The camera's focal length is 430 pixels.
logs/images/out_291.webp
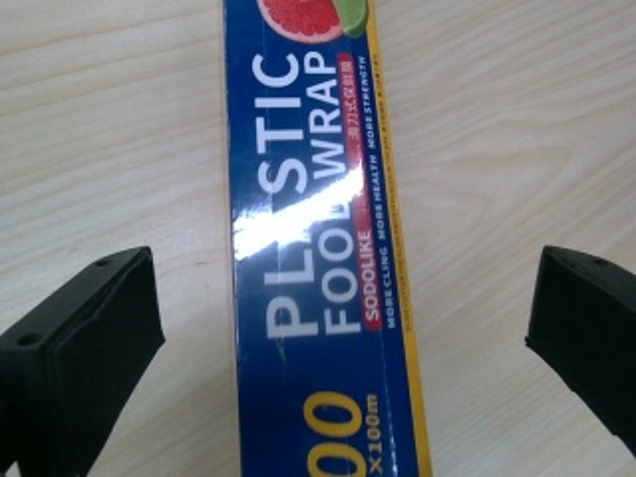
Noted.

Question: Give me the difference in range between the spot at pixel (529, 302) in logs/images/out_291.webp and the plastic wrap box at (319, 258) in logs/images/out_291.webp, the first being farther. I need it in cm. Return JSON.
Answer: {"result_cm": 7.7}

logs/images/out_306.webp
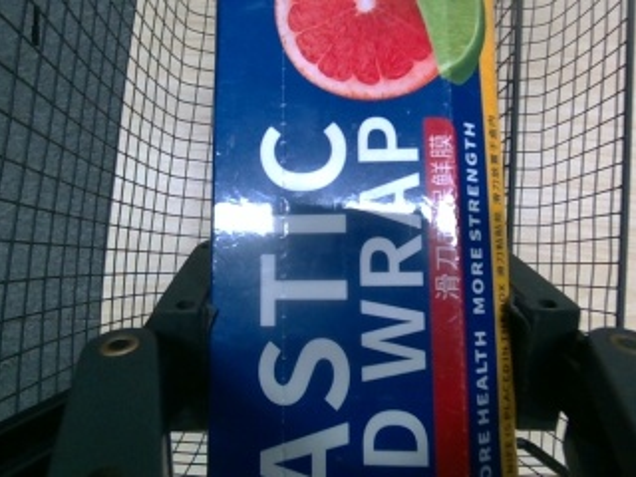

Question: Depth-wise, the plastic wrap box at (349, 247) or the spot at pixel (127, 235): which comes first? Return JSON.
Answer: {"result": "plastic wrap box at (349, 247)"}

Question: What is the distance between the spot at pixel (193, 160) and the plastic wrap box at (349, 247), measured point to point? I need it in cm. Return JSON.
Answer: {"result_cm": 29.3}

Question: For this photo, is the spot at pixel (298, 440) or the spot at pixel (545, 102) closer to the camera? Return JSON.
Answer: {"result": "spot at pixel (298, 440)"}

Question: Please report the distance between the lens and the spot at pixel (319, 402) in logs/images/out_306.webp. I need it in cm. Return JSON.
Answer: {"result_cm": 6.2}

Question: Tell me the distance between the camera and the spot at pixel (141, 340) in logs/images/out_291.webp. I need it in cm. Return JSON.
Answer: {"result_cm": 8.6}

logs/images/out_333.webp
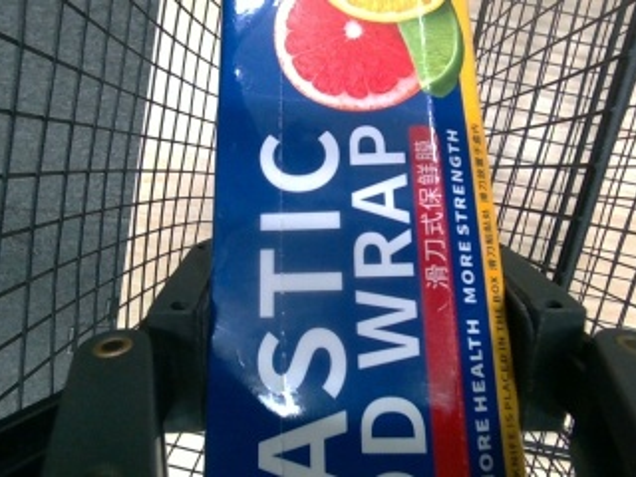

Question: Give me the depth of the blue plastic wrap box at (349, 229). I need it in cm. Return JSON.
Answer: {"result_cm": 6.6}

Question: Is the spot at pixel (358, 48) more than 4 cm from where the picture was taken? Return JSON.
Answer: {"result": true}

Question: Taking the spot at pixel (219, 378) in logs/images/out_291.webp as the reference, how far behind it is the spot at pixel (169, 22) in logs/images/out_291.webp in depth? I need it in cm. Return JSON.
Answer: {"result_cm": 2.4}

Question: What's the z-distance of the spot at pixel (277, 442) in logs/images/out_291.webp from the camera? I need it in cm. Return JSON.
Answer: {"result_cm": 10.7}

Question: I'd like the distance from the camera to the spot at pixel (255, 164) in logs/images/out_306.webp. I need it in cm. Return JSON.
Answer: {"result_cm": 6.5}

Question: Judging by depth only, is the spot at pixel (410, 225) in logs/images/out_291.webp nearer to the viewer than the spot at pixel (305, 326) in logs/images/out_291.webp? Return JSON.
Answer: {"result": false}

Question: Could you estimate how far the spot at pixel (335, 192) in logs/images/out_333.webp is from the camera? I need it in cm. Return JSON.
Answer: {"result_cm": 6.7}

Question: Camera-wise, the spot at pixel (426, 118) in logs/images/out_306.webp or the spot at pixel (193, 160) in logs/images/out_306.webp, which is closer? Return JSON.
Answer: {"result": "spot at pixel (426, 118) in logs/images/out_306.webp"}

